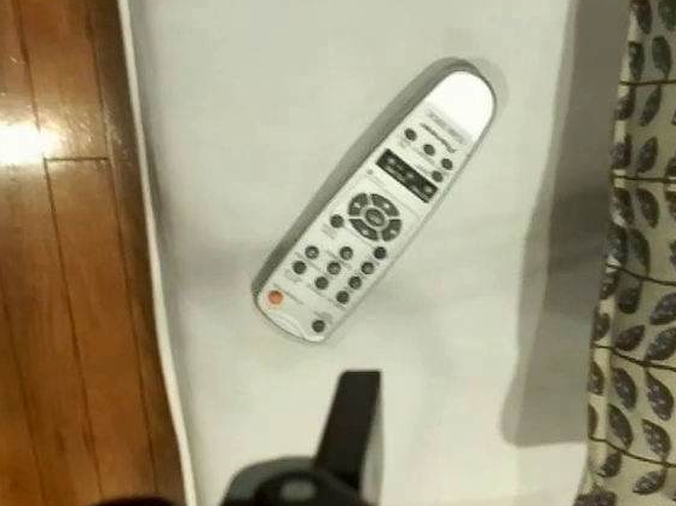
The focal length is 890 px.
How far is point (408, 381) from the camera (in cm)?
51.3
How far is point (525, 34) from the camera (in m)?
0.459
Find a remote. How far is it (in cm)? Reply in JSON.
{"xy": [344, 249], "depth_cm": 47.9}
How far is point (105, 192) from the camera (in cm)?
95.6
